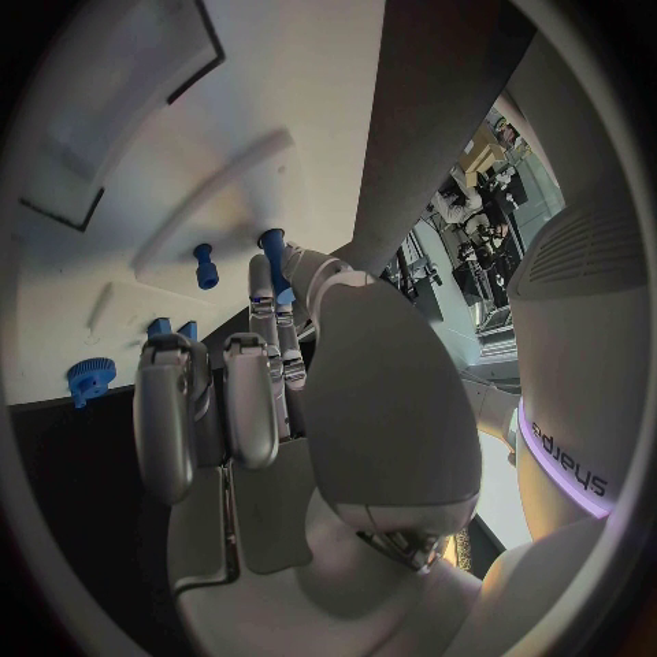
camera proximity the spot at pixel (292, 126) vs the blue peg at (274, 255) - The spot at pixel (292, 126).
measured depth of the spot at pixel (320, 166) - 10.2 cm.
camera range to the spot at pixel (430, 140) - 12.2 cm.
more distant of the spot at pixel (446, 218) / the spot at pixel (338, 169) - The spot at pixel (446, 218).
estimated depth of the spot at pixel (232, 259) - 12.9 cm.
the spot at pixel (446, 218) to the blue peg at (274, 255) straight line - 278.1 cm.
